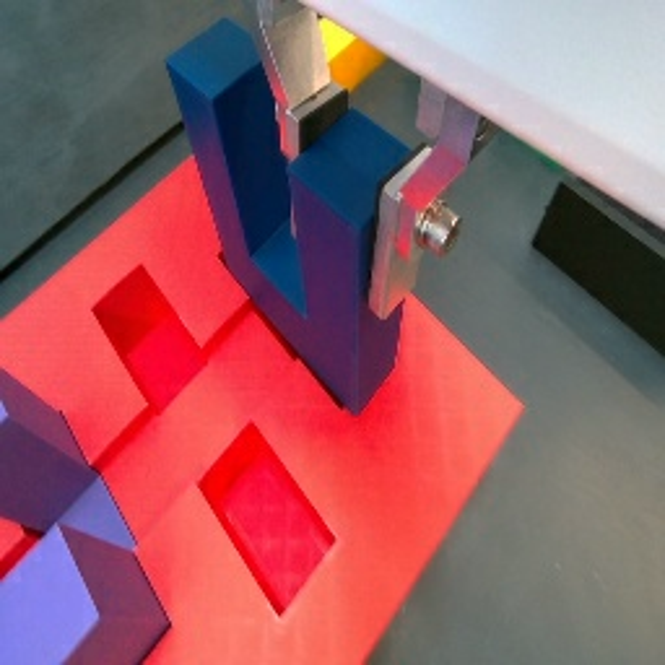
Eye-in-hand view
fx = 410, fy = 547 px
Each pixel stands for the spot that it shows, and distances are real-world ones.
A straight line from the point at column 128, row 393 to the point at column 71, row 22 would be 24.4cm long.
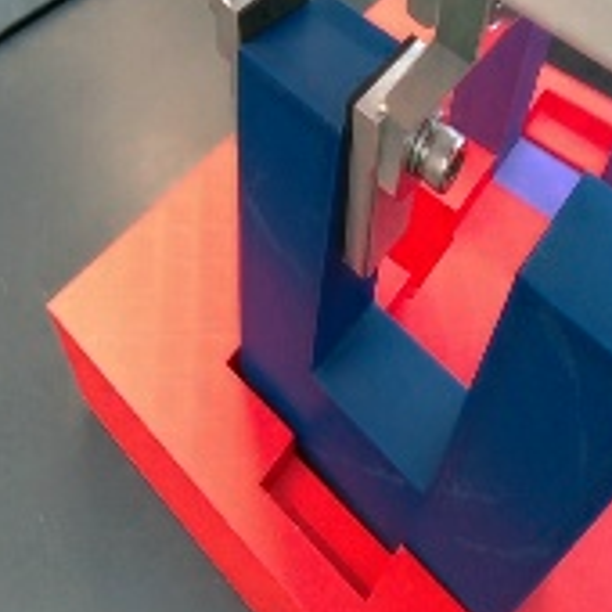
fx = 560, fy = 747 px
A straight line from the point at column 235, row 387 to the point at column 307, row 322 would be 4.7cm long.
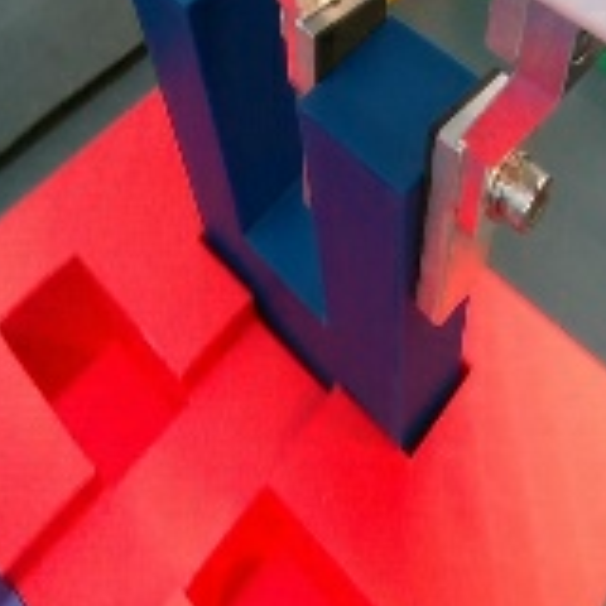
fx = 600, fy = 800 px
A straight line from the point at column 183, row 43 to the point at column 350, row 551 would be 11.6cm long.
